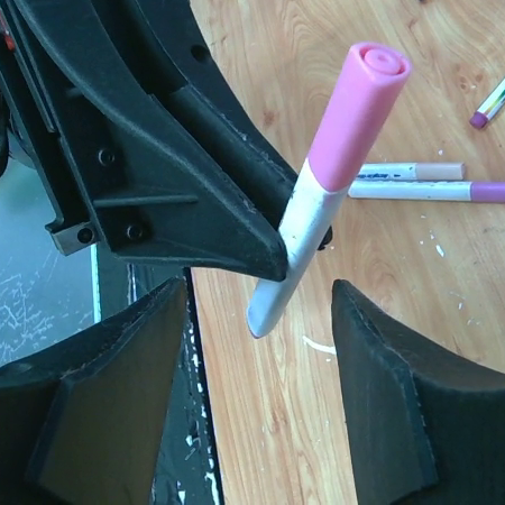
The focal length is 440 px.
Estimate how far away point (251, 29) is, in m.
0.446
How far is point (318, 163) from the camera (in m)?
0.097
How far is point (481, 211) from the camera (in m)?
0.280
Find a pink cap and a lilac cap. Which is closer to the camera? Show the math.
Pink cap: pixel (375, 72), depth ≈ 7.6 cm
Lilac cap: pixel (485, 191), depth ≈ 27.3 cm
Depths: 7.6 < 27.3
Answer: pink cap
